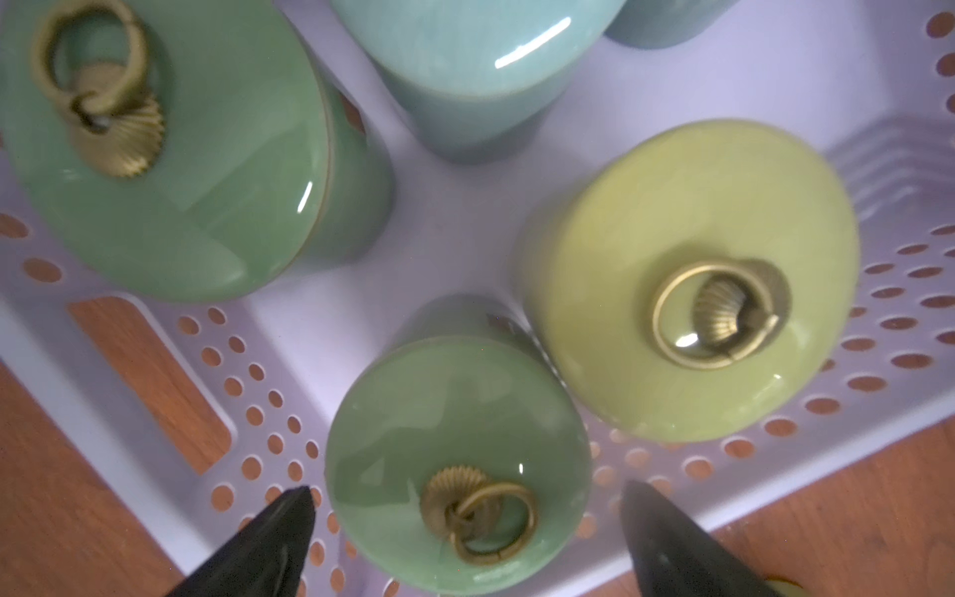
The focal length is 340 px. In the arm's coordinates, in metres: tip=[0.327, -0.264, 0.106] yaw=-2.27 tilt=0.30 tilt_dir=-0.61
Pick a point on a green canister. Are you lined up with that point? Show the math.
Green canister: pixel (456, 449)
Spot straight below the gripper: (471, 495)
Gap right in the picture ≈ -0.004 m
Gap up in the picture ≈ 0.015 m
Picture right, in the arm's axes = (cos(yaw), sin(yaw)) = (cos(-2.27), sin(-2.27)) = (-0.644, -0.765)
Picture up, in the arm's axes = (-sin(yaw), cos(yaw)) = (0.765, -0.644)
Move = gap right * picture right + gap up * picture up = -0.004 * (-0.644, -0.765) + 0.015 * (0.765, -0.644) = (0.014, -0.007) m
Goal = tip + move = (0.327, -0.264) + (0.014, -0.007) = (0.341, -0.271) m
Length of the move = sqrt(0.014^2 + (-0.007)^2) = 0.016 m
Lined up (within 0.02 m)? 0.016 < 0.02, so yes
